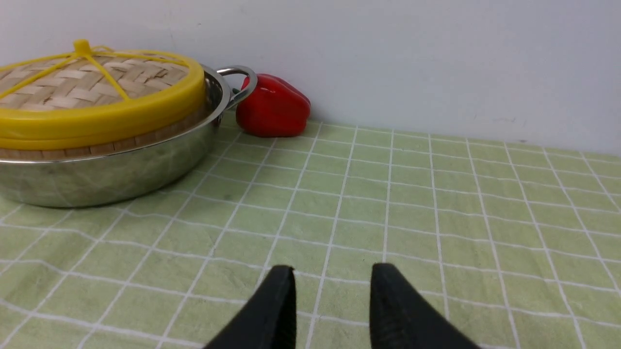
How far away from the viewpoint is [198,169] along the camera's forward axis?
1.579 ft

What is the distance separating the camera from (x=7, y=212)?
400 mm

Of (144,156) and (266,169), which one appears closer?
(144,156)

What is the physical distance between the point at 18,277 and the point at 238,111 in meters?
0.278

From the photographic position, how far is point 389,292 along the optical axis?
0.097 metres

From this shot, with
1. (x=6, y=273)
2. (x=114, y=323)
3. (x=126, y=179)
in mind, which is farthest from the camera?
(x=126, y=179)

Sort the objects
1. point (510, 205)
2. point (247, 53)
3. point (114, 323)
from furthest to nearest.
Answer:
point (247, 53), point (510, 205), point (114, 323)

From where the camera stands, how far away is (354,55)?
1.790 ft

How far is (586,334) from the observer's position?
1.030 ft

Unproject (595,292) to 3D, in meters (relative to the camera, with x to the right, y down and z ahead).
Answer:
(0.218, 0.087, 0.350)

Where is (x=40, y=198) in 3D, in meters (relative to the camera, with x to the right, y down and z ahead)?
(-0.236, 0.013, 0.375)

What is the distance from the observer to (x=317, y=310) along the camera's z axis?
32.2 centimetres

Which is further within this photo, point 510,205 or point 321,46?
point 321,46

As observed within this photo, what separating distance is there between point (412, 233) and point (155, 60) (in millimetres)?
331

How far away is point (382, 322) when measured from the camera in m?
0.101

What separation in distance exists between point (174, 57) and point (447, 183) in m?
0.336

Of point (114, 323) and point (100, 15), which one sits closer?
point (114, 323)

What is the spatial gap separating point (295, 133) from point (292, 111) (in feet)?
0.097

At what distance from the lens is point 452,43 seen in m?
0.518

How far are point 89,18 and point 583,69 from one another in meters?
0.615

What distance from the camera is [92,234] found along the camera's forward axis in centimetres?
38.1

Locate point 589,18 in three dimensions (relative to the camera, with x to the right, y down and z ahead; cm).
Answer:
(29.2, -17.8, 47.7)

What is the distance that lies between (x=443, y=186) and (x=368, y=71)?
0.590ft
